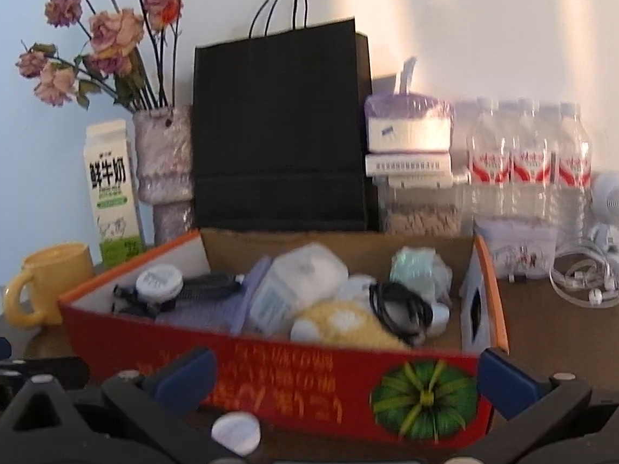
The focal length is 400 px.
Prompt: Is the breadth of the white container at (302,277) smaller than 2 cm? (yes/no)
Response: no

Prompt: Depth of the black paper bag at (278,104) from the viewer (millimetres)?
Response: 500 mm

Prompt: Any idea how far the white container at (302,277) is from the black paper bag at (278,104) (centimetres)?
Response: 31.1 cm

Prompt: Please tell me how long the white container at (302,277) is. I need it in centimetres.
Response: 8.3 cm

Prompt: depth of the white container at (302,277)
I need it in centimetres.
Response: 28.4 cm

